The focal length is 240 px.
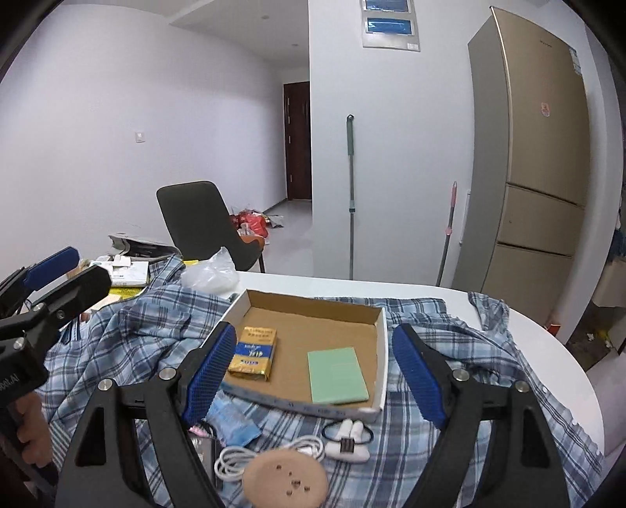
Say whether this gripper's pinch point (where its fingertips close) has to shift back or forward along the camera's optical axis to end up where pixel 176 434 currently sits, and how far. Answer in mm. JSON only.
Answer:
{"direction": "back", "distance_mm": 83}

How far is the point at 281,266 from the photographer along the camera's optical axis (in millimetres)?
2210

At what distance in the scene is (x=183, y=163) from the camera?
185.5cm

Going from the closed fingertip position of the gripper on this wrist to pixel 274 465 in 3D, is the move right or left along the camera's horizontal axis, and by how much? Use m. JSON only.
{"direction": "left", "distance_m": 0.036}

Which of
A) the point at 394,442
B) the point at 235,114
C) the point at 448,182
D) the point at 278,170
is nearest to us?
the point at 394,442

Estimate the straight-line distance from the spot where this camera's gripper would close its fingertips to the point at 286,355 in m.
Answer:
0.23

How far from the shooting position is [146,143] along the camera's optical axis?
4.545 ft

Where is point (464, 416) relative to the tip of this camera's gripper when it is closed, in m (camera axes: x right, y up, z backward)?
(0.039, -0.004, 0.086)

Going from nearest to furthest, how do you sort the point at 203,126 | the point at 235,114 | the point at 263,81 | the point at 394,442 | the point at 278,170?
the point at 394,442 → the point at 203,126 → the point at 235,114 → the point at 263,81 → the point at 278,170

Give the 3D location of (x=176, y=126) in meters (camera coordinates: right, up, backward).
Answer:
(-1.203, 1.196, -1.645)

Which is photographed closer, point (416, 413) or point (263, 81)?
point (416, 413)

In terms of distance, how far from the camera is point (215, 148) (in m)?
2.25

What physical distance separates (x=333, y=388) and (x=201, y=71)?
2.76 metres

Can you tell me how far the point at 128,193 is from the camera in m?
1.35

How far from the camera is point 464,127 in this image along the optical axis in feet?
3.25

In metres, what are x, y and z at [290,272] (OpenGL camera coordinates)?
(-0.183, -0.098, -2.123)

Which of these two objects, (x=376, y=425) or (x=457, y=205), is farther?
(x=457, y=205)

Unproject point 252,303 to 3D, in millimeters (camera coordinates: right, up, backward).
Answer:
(-109, -79, -429)

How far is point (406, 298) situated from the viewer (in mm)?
467

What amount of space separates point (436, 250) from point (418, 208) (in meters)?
0.30

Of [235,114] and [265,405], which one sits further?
[235,114]

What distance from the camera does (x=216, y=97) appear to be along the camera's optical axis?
2.02 m

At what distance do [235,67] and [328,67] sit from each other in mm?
1950

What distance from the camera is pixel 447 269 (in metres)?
1.38

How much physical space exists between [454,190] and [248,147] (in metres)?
2.73

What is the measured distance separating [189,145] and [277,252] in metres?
1.42

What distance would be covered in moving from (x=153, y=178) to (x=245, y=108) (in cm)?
174.2
